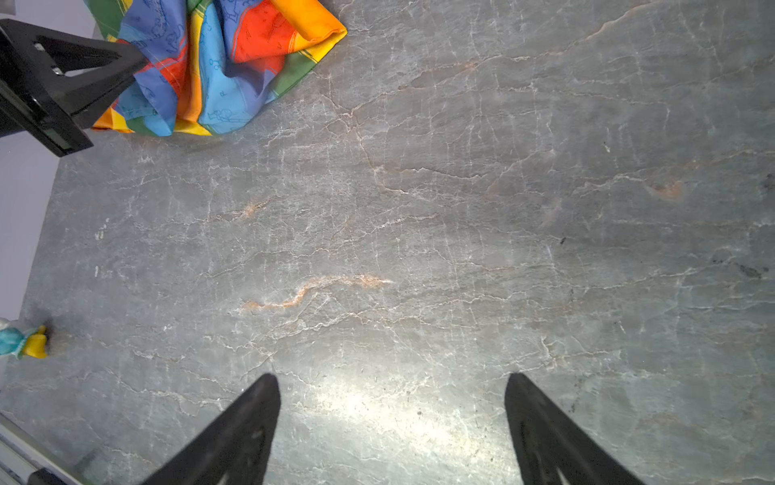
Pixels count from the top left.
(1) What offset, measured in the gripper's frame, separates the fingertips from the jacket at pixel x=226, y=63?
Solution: Move 173 mm left, 109 mm up and 277 mm forward.
